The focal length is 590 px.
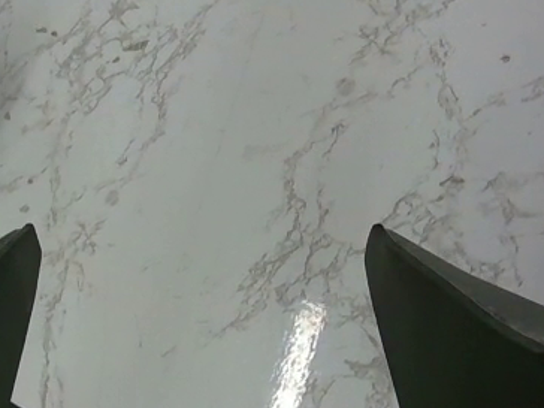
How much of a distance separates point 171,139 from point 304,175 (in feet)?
0.373

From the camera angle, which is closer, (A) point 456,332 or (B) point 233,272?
(A) point 456,332

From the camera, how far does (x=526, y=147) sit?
0.338 meters

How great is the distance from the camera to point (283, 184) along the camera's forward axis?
39.0 centimetres

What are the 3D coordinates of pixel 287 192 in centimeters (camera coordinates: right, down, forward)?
(1.0, -0.8, 38.7)

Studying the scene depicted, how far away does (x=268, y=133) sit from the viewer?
40.5 cm

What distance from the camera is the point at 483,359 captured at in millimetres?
93

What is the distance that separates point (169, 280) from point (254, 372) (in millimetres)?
88

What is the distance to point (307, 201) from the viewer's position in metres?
0.380

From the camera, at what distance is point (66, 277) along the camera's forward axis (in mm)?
439

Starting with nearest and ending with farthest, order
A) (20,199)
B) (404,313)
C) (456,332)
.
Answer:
1. (456,332)
2. (404,313)
3. (20,199)

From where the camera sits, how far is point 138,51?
18.80 inches

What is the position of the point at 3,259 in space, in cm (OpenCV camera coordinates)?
(-5.7, 1.2, 12.0)

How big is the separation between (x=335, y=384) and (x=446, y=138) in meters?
0.157

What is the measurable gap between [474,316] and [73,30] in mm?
506

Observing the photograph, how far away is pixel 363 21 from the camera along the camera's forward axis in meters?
0.400

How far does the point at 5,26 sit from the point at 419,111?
0.431m

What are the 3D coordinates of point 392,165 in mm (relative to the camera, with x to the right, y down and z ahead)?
(72, -24, 365)

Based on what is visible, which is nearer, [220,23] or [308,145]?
[308,145]

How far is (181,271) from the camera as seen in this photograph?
40.1cm

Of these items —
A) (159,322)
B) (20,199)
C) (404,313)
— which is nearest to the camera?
(404,313)

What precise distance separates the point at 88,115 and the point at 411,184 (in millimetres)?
273

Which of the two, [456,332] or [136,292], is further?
[136,292]
